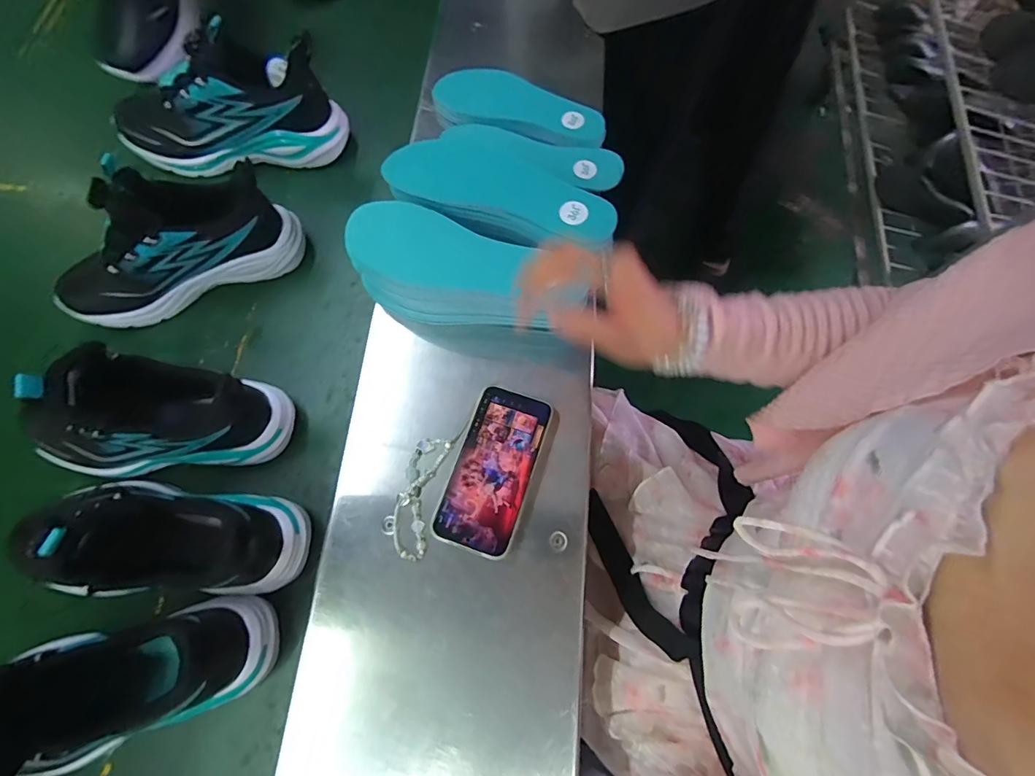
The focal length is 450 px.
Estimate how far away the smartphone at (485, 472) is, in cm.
42.6
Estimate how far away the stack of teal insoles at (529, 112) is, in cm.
55.3
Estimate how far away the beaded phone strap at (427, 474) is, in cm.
42.7
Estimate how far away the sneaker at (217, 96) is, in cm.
52.6
